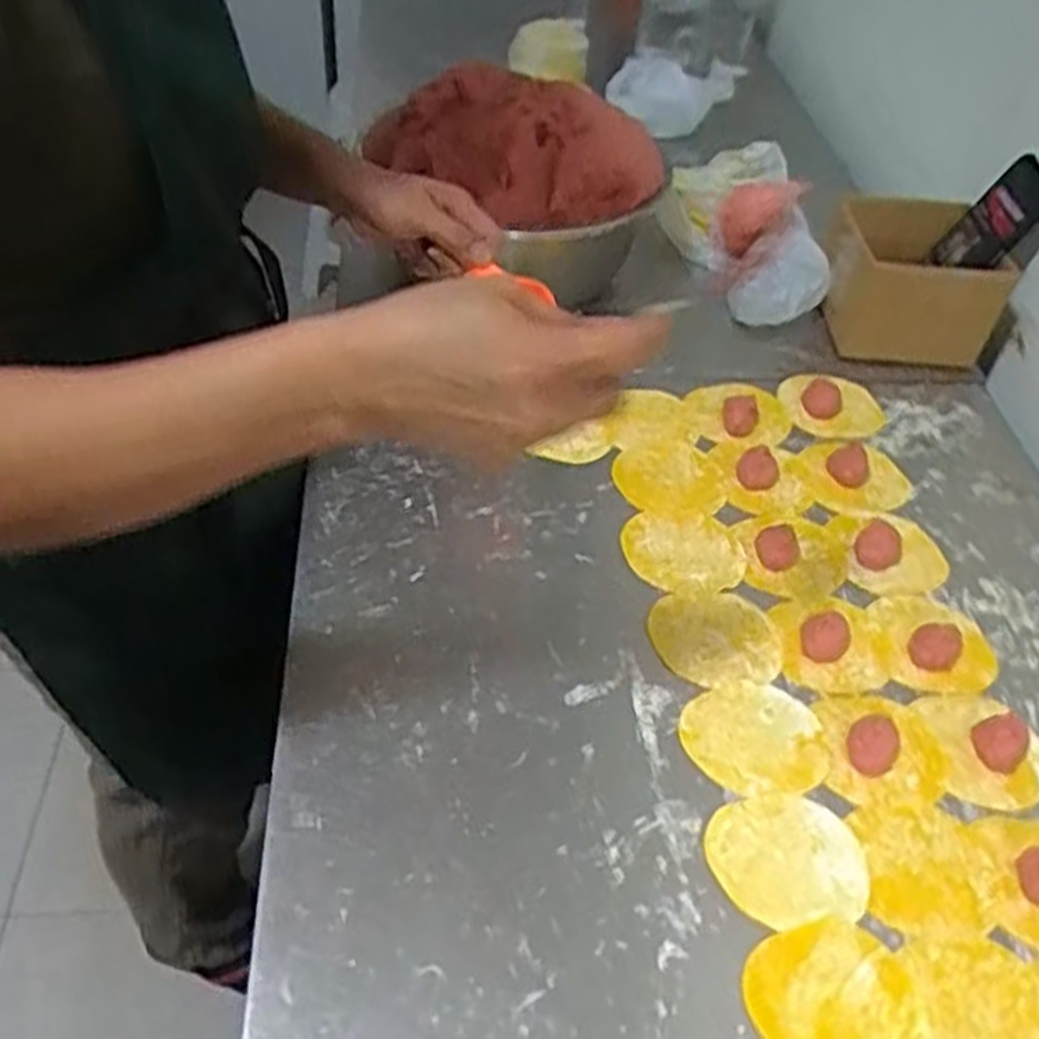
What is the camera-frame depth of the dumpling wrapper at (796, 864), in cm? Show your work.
Edges: (706, 861), (866, 861)
Actual size across the view ≈ 9.2 cm
Size in the image = 866 − 706 = 160 px
Focal length ≈ 980 px
Depth = focal length × actual size / size in the image = 980 × 9.2 / 160 = 56.4 cm
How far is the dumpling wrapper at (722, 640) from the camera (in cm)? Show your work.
Edges: (650, 640), (778, 640)
Actual size across the view ≈ 8.8 cm
Size in the image = 778 − 650 = 128 px
Depth = focal length × actual size / size in the image = 980 × 8.8 / 128 = 67.4 cm
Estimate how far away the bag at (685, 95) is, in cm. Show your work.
Edges: (605, 95), (733, 95)
Actual size across the view ≈ 15.1 cm
Size in the image = 733 − 605 = 128 px
Depth = focal length × actual size / size in the image = 980 × 15.1 / 128 = 115.6 cm
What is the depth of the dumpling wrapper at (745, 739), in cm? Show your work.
Edges: (679, 740), (825, 740)
Actual size across the view ≈ 9.2 cm
Size in the image = 825 − 679 = 146 px
Depth = focal length × actual size / size in the image = 980 × 9.2 / 146 = 61.8 cm
